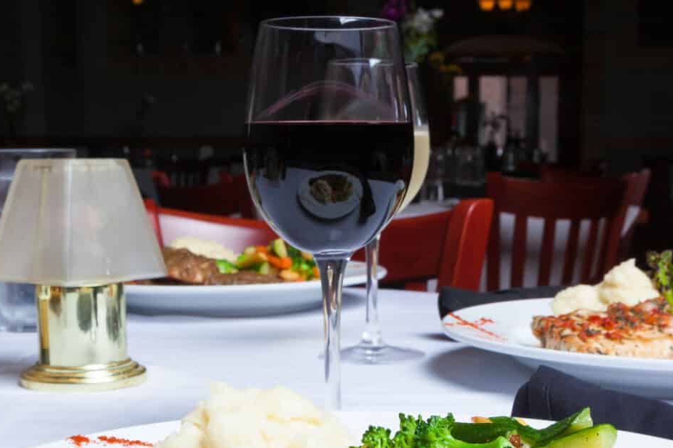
Is the wine glass @ (327, 145) small enough across to fit a 7 inches opening? True or false?
True

What's the depth to the wine glass @ (327, 145)?
29.7 inches

Guess the length of the second wine glass @ (372, 251).
7.2 inches

